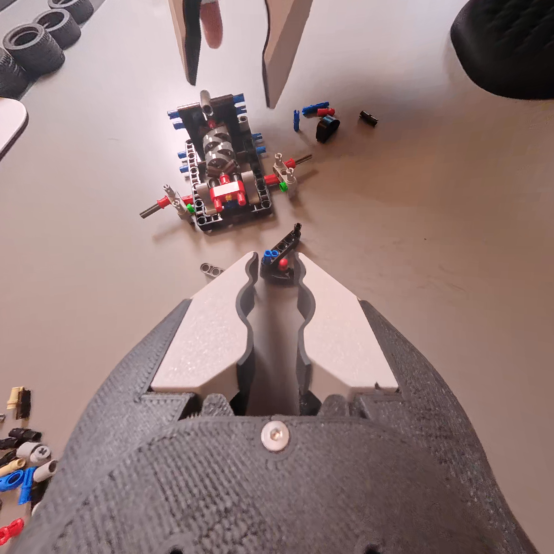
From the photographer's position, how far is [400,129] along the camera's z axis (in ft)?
0.641

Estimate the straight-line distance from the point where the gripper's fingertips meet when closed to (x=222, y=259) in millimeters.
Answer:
44

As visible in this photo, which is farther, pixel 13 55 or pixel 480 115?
pixel 13 55

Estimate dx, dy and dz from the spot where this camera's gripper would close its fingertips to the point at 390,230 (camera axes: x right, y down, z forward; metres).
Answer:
(0.082, -0.019, 0.016)

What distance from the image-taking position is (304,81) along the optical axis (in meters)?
0.220

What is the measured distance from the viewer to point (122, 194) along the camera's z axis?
0.193 m

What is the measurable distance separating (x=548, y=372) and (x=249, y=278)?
18.0 cm

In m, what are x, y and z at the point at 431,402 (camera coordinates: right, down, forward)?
(0.040, 0.033, 0.060)

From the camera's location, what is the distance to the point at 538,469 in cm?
12.1

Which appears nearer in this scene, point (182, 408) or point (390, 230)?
point (182, 408)

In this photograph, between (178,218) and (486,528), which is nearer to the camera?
(486,528)

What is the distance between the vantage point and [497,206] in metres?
0.169

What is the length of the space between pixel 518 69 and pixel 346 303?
261 millimetres

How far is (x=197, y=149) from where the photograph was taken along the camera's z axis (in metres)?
0.172

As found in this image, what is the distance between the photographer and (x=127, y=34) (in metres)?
0.259

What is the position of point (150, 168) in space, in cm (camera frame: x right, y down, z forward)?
(-10.9, -9.3, 19.9)

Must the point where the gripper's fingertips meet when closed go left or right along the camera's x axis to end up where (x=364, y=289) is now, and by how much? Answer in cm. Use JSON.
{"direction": "right", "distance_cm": 5.9}

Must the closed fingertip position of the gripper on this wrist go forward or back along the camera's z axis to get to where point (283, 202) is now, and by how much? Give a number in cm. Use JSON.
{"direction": "forward", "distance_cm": 2.8}

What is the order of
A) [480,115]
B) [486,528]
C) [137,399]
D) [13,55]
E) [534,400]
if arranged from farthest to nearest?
[13,55] > [480,115] > [534,400] > [137,399] > [486,528]

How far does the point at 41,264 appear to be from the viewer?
177 millimetres

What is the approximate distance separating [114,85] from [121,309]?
23.4cm

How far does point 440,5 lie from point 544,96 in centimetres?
14.9

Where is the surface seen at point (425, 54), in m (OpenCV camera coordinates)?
(0.140, -0.210, 0.220)

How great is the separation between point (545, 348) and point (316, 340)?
16.0 cm

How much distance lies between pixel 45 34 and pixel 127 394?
0.374 meters

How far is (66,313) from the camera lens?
164mm

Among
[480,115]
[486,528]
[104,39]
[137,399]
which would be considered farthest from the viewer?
[104,39]
